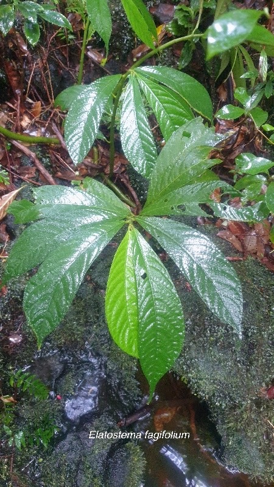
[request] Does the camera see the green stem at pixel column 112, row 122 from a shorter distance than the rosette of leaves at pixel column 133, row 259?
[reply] No.
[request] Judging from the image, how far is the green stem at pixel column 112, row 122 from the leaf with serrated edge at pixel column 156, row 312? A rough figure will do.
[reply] About 220 mm apart.
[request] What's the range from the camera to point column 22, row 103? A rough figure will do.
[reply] 573 mm.
